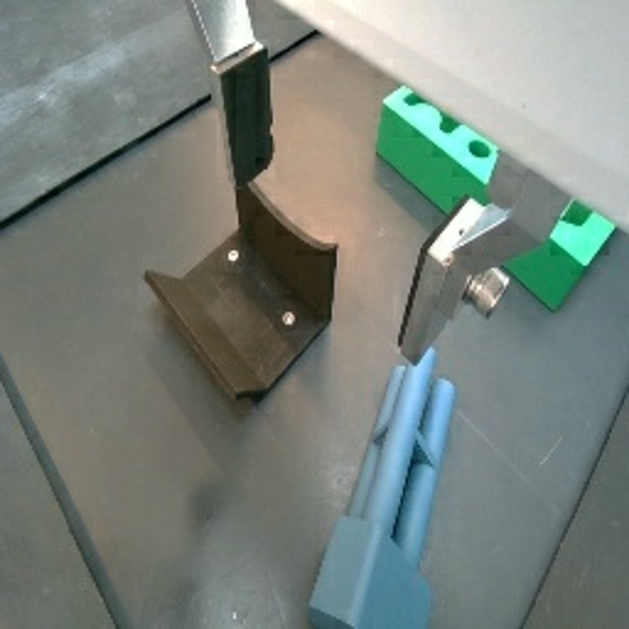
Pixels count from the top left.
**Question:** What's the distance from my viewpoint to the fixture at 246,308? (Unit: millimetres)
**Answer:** 340 mm

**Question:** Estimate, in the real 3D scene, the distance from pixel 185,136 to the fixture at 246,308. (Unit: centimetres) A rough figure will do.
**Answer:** 22 cm

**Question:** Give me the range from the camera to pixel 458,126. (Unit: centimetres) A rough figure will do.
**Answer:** 42 cm

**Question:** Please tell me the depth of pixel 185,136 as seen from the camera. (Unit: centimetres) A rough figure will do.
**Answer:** 46 cm

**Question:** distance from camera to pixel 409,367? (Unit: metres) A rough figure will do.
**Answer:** 0.27 m

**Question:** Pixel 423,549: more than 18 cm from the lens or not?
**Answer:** yes

